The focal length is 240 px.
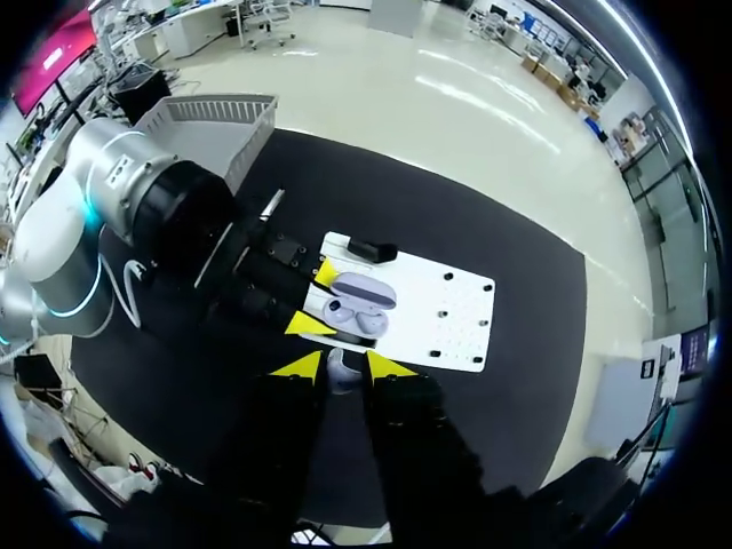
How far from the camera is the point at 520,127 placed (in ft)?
5.622

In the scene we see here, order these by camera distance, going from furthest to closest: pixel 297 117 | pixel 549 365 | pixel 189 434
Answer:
pixel 297 117 > pixel 549 365 > pixel 189 434

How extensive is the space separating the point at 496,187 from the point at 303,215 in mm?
1570

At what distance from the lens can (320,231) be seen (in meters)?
0.361

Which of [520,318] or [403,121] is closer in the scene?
[520,318]

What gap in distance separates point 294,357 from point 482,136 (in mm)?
2048

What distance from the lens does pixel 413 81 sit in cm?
164.1

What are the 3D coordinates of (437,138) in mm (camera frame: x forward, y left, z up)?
(1467, -603, 907)

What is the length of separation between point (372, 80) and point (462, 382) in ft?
7.262

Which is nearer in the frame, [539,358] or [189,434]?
[189,434]

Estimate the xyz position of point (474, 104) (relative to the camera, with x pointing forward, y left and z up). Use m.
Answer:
(1.632, -1.111, 1.483)

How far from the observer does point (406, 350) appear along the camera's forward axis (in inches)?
12.67

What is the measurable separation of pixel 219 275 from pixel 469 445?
43.9 centimetres

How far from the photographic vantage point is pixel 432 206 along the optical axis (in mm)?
401

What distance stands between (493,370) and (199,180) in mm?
452

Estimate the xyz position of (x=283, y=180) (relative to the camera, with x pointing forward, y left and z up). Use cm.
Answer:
(38.1, 11.7, 14.7)

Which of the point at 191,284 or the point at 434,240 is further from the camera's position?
the point at 434,240

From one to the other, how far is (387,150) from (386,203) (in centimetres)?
119.1

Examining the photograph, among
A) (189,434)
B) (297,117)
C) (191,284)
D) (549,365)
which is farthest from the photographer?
(297,117)

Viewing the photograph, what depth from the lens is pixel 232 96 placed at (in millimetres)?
347

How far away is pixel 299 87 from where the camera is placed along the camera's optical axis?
4.971 feet

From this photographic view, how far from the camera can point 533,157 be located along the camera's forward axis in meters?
1.594

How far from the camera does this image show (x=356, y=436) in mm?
284
